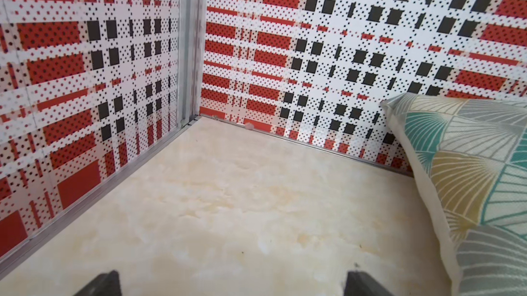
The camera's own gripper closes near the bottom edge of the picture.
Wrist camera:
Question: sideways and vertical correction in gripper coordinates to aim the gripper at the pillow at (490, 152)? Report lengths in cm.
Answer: 26.9 centimetres to the right / 3.0 centimetres down

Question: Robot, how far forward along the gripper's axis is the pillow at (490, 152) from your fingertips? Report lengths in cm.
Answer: 16.0 centimetres

